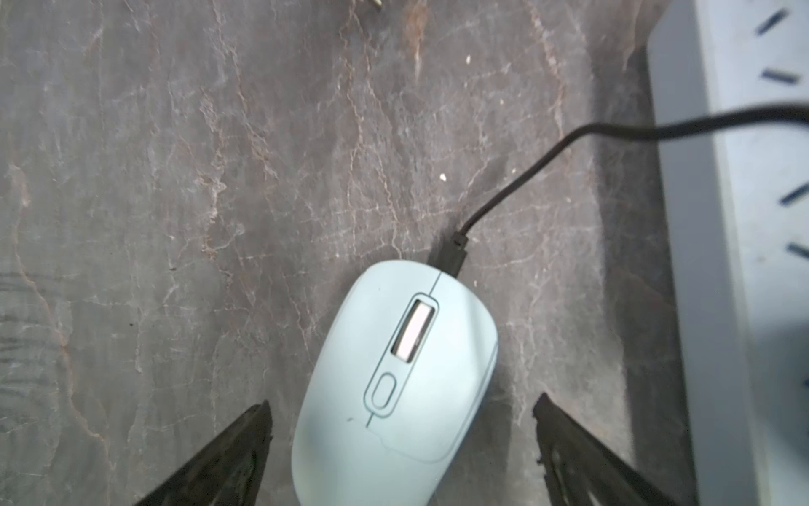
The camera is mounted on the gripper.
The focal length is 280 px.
[request] In the gripper frame, how far must I translate up or down so I'm aligned with the mouse at (395,367)?
[reply] up 1.6 cm
[request] Give me the side offset to the mouse at (395,367), measured from the fingertips.
[reply] left 0.2 cm
